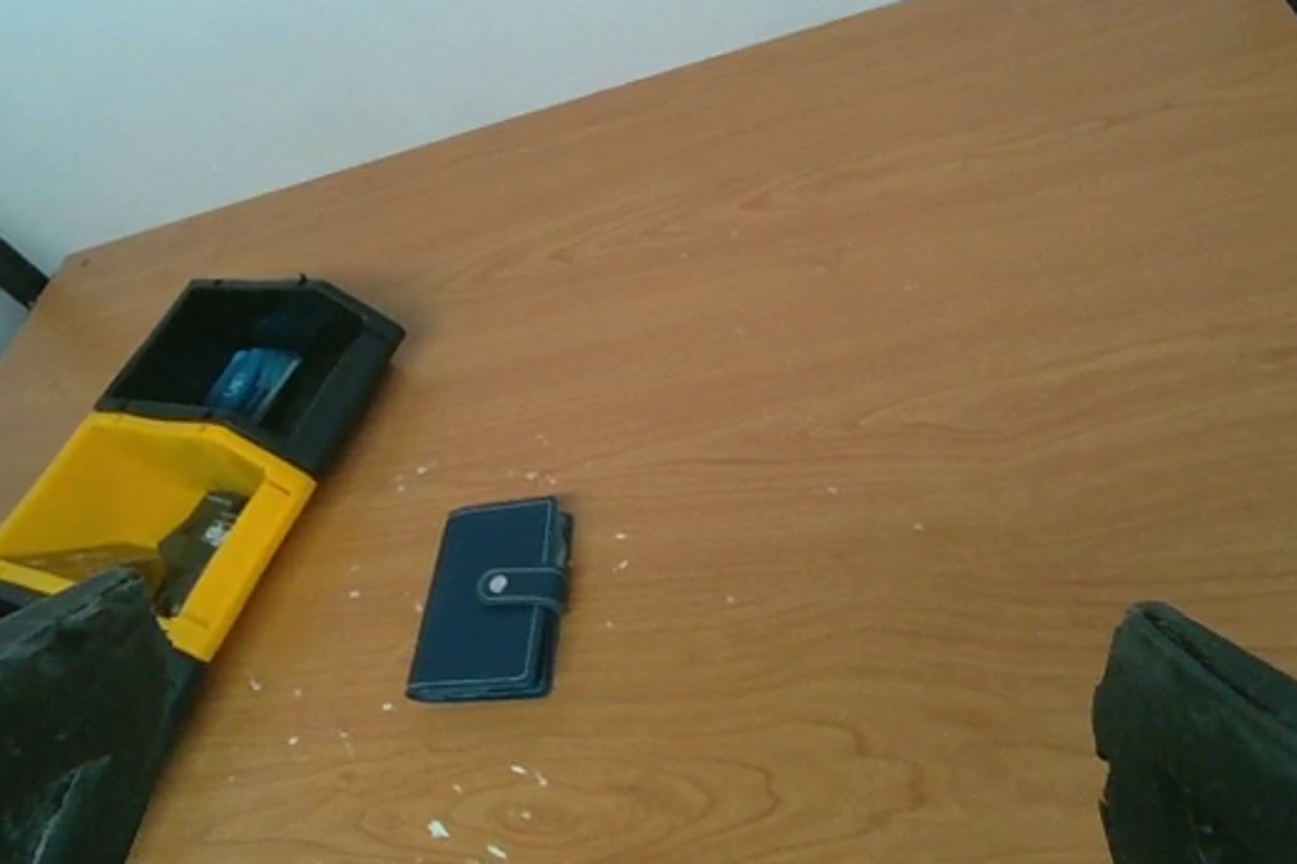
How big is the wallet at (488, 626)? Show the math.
Real size ≈ 10.6 cm
Opposite edges: (477, 697), (509, 501)
Size in pixels = √((509 − 477)² + (697 − 501)²) = 199 px
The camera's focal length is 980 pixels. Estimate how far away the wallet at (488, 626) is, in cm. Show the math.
Distance from the camera = focal length × real size / size in pixels = 980 × 10.6 / 199 = 52.2 cm
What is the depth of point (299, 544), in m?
0.61
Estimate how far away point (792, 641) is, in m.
0.45
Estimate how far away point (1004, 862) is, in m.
0.36
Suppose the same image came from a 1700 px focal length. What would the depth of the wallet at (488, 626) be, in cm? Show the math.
Distance from the camera = focal length × real size / size in pixels = 1700 × 10.6 / 199 = 90.6 cm
